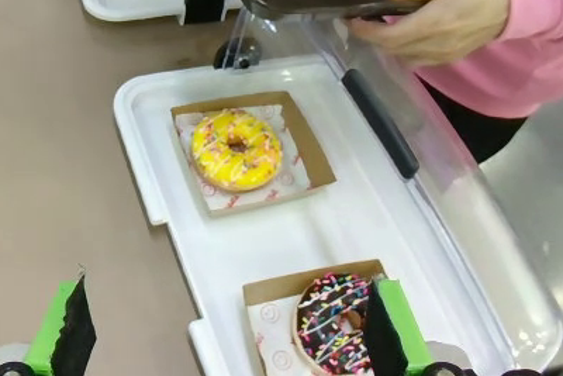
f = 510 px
Question: Sliding the yellow donut at pixel <237, 149> straight sideways in the image until it meets the sprinkled donut at pixel <331, 314>, which direction would it travel: right or left?
Answer: right

Question: To touch the sprinkled donut at pixel <331, 314> and then the yellow donut at pixel <237, 149>, should the gripper travel to the left or right?
Answer: left

